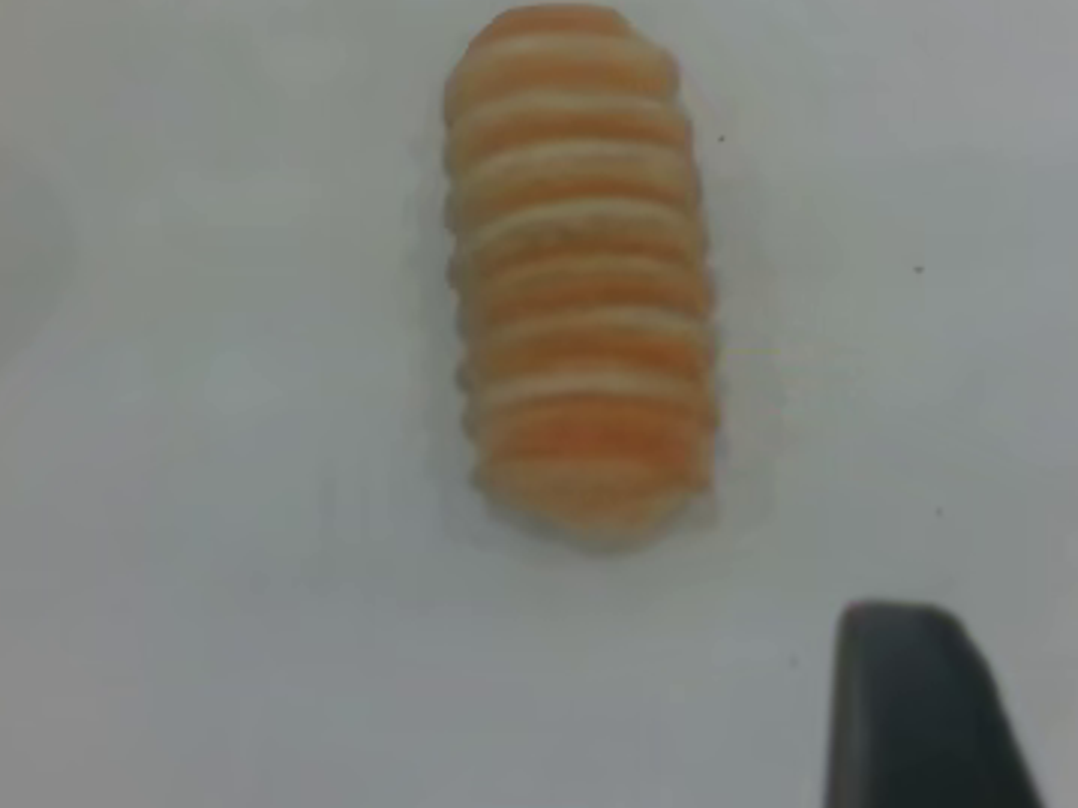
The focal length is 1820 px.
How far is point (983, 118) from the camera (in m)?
0.482
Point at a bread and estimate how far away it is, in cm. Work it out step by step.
Position in the image: (581, 268)
Edges: (452, 282), (710, 265)
Apparent size = √((710 - 452)² + (282 - 265)²) = 259 px
Real size ≈ 6.3 cm
Depth = focal length × real size / apparent size = 1820 × 6.3 / 259 = 44.3 cm
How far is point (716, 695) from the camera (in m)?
0.410
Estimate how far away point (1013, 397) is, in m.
0.438
